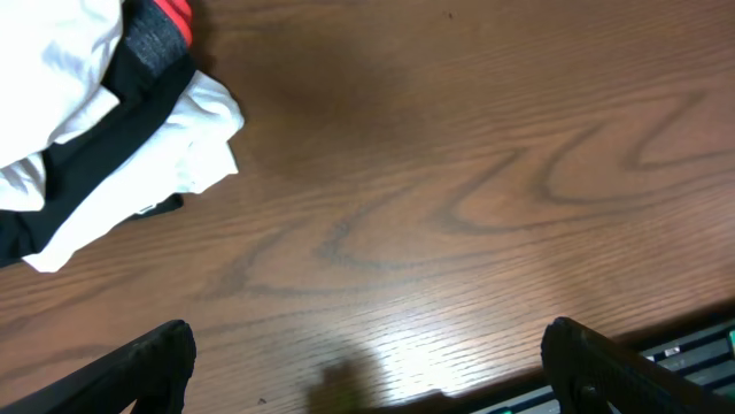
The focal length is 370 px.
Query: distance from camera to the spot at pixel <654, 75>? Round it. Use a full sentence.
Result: The range from the camera to the spot at pixel <654, 75> is 0.37 m.
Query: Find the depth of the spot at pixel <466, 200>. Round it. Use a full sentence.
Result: Looking through the camera, the spot at pixel <466, 200> is about 0.35 m away.
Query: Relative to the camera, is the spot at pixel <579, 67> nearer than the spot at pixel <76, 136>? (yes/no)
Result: no
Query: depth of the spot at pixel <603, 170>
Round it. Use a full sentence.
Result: Relative to the camera, the spot at pixel <603, 170> sits at a depth of 0.36 m.
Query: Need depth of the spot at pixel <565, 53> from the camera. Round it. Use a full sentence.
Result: The distance between the lens and the spot at pixel <565, 53> is 0.36 m.
